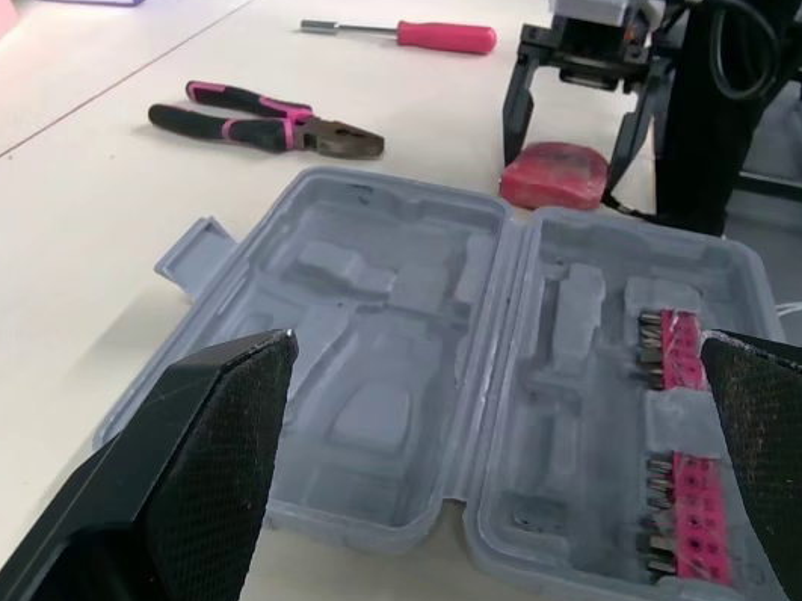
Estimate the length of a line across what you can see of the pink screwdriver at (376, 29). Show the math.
Real size ≈ 18.0 cm
Edge pixels: (302, 22), (496, 42)
Apparent size = √((496 - 302)² + (42 - 22)²) = 195 px
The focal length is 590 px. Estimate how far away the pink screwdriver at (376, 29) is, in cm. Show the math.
Distance = focal length · real size / apparent size = 590 · 18.0 / 195 = 54.5 cm
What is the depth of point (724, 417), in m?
0.10
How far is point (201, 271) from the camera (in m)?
0.26
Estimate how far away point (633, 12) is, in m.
0.33
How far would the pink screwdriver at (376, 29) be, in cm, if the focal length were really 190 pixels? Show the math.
Distance = focal length · real size / apparent size = 190 · 18.0 / 195 = 17.5 cm
